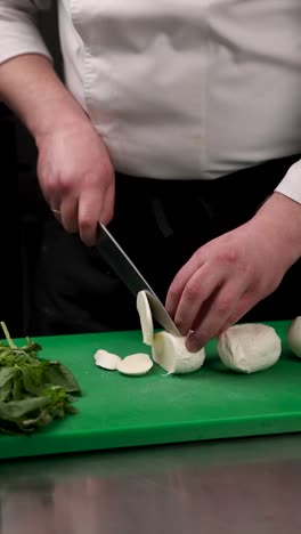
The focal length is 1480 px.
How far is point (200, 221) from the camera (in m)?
1.78
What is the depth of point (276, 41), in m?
1.68
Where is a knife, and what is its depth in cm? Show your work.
Pixel: (132, 277)
Opposite edges: (99, 223), (177, 334)
Size in the image = √((177 - 99)² + (334 - 223)²) = 136 px
Physical size ≈ 15.5 cm
Distance from the camera = focal length × physical size / size in the image = 1480 × 15.5 / 136 = 168.7 cm
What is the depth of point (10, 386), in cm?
151.2
